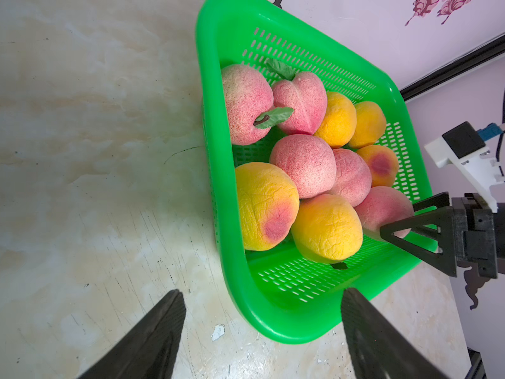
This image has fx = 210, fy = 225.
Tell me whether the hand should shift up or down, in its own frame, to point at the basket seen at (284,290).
Move the gripper down.
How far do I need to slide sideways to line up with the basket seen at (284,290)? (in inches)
About 0.8 in to the right, I think.
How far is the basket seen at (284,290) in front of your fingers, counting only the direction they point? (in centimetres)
About 5.7 cm along the axis.
